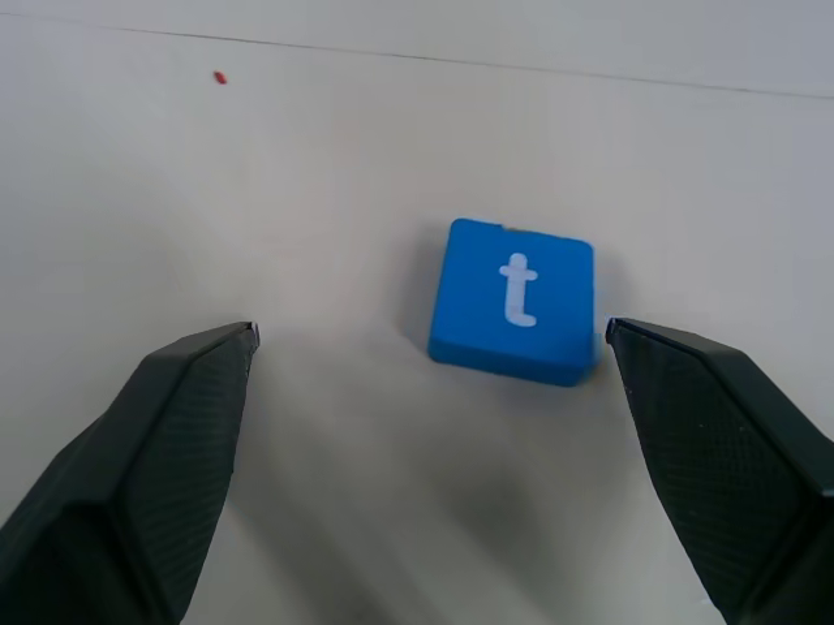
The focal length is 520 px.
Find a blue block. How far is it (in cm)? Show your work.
Position in the image: (514, 309)
Opposite edges: (440, 287), (592, 317)
Span in pixels = sqrt((592 - 440)^2 + (317 - 287)^2) = 155 px
True span: about 3.1 cm
Depth = focal length * true span / span in pixels = 520 * 3.1 / 155 = 10.4 cm
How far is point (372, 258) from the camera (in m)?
0.119
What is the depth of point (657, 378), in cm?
8.3
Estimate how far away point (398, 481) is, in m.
0.092
